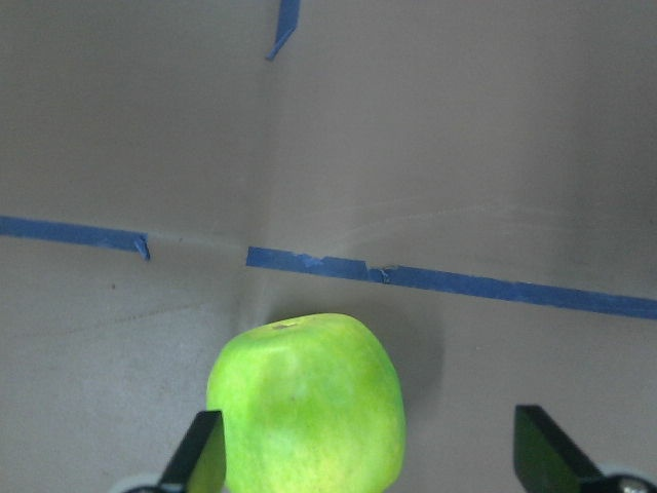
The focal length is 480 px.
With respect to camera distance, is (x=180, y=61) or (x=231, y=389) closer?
(x=231, y=389)

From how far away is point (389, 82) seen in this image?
0.237 m

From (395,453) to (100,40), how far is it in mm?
243

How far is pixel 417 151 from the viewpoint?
0.237 metres

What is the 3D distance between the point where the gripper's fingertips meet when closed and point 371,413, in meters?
0.033

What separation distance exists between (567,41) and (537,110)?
37mm

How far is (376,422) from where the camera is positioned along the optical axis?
7.56 inches

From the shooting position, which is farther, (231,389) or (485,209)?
(485,209)

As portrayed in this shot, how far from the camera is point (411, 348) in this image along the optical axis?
0.776ft

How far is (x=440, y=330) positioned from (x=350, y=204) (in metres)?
0.076

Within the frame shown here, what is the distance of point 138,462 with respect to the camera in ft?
0.788

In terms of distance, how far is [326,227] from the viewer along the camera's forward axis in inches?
9.37

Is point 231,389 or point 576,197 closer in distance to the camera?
point 231,389

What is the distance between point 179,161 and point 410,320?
140 millimetres

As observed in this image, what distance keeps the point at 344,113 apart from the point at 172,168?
0.090 metres

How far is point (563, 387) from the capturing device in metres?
0.235

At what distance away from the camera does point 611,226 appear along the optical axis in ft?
0.769

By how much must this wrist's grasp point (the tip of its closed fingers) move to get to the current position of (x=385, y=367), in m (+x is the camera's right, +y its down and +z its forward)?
(0.012, -0.005, 0.049)

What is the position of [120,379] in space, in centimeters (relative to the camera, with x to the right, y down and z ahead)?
(-10.6, 6.7, 24.1)

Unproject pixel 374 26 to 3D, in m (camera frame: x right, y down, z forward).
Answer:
(0.022, -0.110, 0.238)

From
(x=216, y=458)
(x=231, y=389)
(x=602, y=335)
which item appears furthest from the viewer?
(x=602, y=335)

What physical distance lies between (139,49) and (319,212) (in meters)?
0.123

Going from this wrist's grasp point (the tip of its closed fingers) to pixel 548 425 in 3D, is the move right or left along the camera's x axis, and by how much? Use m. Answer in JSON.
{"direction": "right", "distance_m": 0.047}

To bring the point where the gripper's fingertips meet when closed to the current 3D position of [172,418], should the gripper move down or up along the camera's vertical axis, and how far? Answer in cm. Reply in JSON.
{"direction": "down", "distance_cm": 2.9}

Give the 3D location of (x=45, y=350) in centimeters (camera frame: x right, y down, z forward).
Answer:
(-14.5, 5.3, 24.2)

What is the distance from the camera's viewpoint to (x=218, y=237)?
0.240 meters

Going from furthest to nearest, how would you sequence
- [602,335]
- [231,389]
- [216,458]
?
1. [602,335]
2. [231,389]
3. [216,458]
